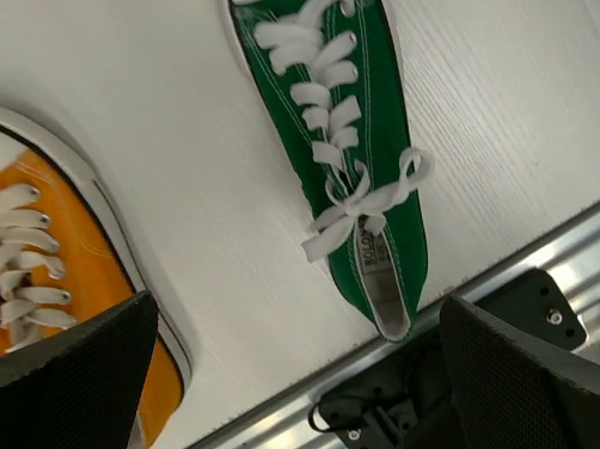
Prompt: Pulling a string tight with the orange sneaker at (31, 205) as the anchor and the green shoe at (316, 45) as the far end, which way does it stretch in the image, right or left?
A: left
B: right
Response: B

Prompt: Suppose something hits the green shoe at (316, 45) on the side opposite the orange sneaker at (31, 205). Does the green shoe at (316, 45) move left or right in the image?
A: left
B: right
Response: A

